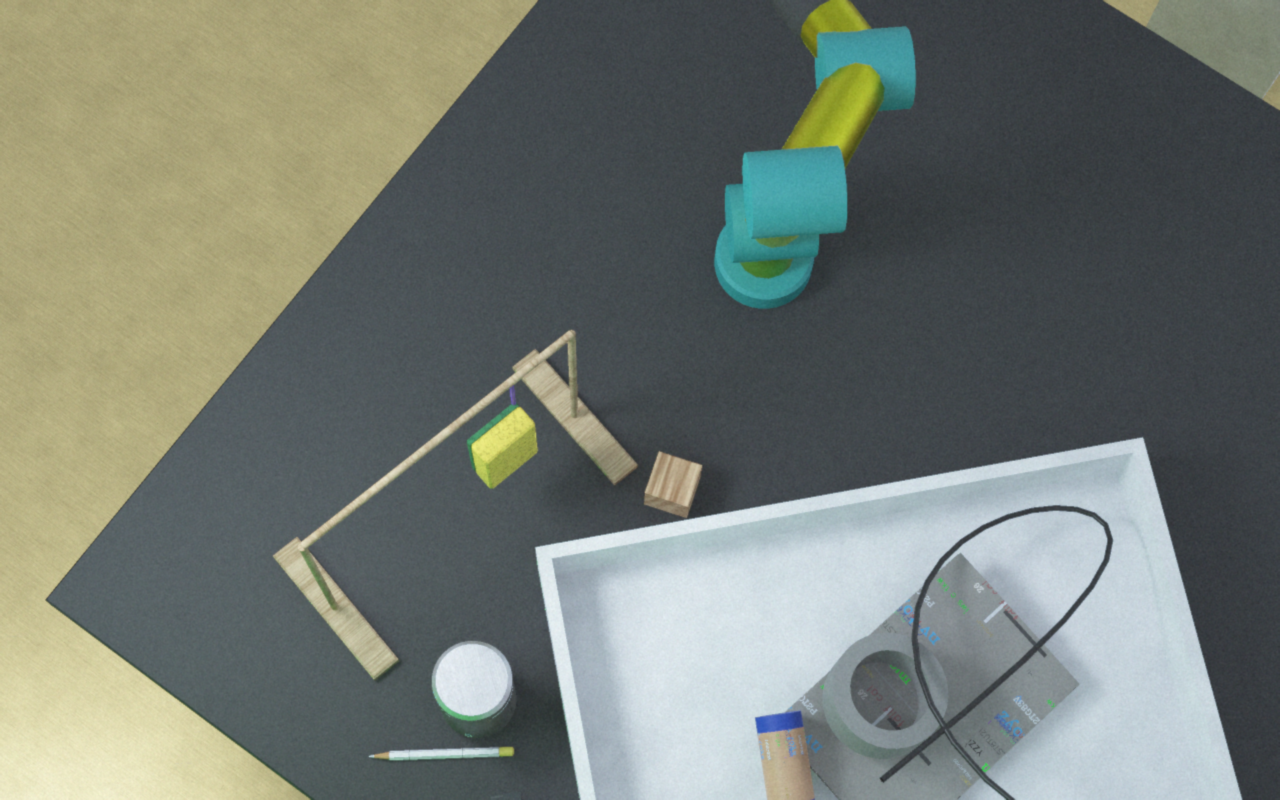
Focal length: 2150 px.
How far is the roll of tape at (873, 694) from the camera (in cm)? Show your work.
Real size: about 11.2 cm
Endpoints: (856, 641), (894, 757)
Size in the image = sqrt((894 - 856)^2 + (757 - 641)^2) = 122 px
Distance = focal length * real size / size in the image = 2150 * 11.2 / 122 = 197.4 cm
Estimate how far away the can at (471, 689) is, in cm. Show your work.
Real size: about 7.1 cm
Endpoints: (438, 703), (511, 674)
Size in the image = sqrt((511 - 438)^2 + (703 - 674)^2) = 79 px
Distance = focal length * real size / size in the image = 2150 * 7.1 / 79 = 193.2 cm
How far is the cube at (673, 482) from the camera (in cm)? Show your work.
Real size: about 5.3 cm
Endpoints: (664, 510), (681, 459)
Size in the image = sqrt((681 - 664)^2 + (510 - 459)^2) = 54 px
Distance = focal length * real size / size in the image = 2150 * 5.3 / 54 = 211.0 cm
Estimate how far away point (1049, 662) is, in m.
2.07
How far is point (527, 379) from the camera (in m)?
2.17
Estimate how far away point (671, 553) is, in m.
2.12
